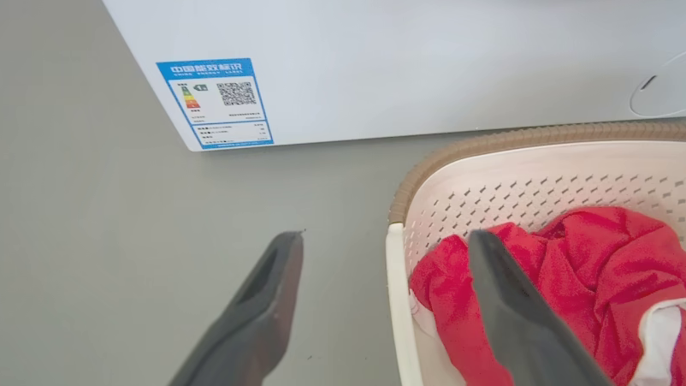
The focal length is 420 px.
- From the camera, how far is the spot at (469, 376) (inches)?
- 12.4 inches.
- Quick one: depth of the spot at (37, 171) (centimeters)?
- 43.1 centimeters.
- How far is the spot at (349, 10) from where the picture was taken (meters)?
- 0.292 meters.
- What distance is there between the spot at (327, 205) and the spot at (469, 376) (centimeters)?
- 20.2 centimeters.
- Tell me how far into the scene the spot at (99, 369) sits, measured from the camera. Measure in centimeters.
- 34.9 centimeters.
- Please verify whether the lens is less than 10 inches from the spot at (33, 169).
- No.
